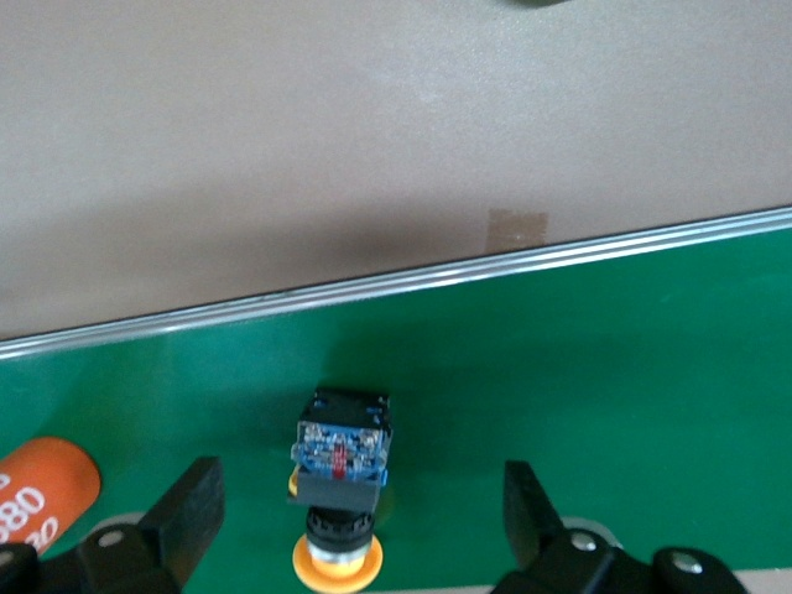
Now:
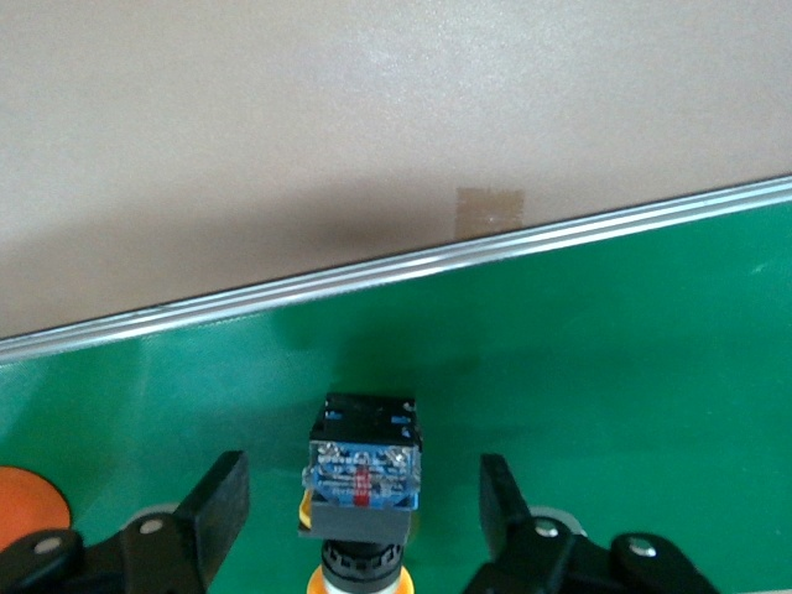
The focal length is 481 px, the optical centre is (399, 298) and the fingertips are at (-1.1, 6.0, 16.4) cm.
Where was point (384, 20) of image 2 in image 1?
[433, 66]
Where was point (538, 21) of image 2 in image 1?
[565, 71]
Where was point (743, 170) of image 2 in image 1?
[741, 202]
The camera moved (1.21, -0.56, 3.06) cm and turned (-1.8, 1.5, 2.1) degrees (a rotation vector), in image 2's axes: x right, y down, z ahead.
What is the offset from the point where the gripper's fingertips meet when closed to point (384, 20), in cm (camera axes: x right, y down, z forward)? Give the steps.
Match in image 1: (433, 66)
Lens distortion: small
Without the rotation = (433, 66) rotated by (1.8, -1.5, -2.1) degrees = (412, 47)
Shift in x = 412 - 384 = 28 px
Pixels from centre = 412 - 399 = 13 px
Depth = (focal length * move right - pixels from centre * move ahead) / shift = (481 * 1.21 - 13 * 3.06) / 28 = (582.01 - 39.78) / 28 = 542.23 / 28 = 19.4 cm
Right of the camera: about -0.6 cm
Down from the camera: about -11.4 cm
From the fingertips = (right, down, depth) - fingertips = (-0.6, -11.4, 19.4) - (-1.1, 6.0, 16.4) = (0.5, -17.4, 3.0) cm
Would closing now pinch that exact spot? no
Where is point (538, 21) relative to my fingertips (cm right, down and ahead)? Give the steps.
Match in image 1: (565, 71)
Lens distortion: small
Without the rotation = (565, 71) rotated by (1.8, -1.5, -2.1) degrees = (545, 48)
Shift in y = 48 - 21 = 27 px
Pixels from centre = 48 - 298 = -250 px
Depth = (focal length * move down - pixels from centre * move ahead) / shift = (481 * (-0.56) - (-250) * 3.06) / 27 = (-269.36 - (-765)) / 27 = 495.64 / 27 = 18.4 cm
Right of the camera: about 5.4 cm
Down from the camera: about -10.8 cm
From the fingertips = (right, down, depth) - fingertips = (5.4, -10.8, 18.4) - (-1.1, 6.0, 16.4) = (6.5, -16.8, 2.0) cm
Would closing now pinch that exact spot? no
